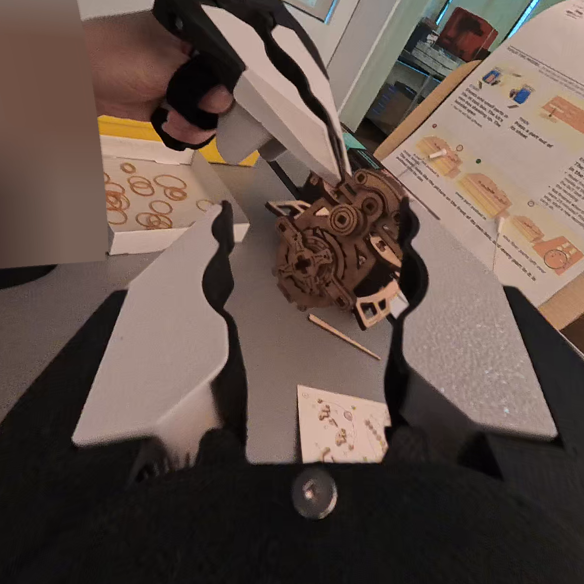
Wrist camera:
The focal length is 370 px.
Query: How far away does the spot at 238,65 sit from the point where this was shot, in mm?
Result: 151 millimetres
Query: The spot at 374,505 — depth, in mm?
Result: 54 millimetres
Query: Guess how far the spot at 271,304 is from the lens. Report lengths in mm.
Result: 467 millimetres
Query: How far from the camera would you say the spot at 276,303 is, in mm?
Result: 472 millimetres
Query: How far away from the viewer does the spot at 146,102 sit, in mm?
Result: 228 millimetres
Query: Does the spot at 182,295 or the spot at 461,201 sit farther from the camera?
Result: The spot at 461,201
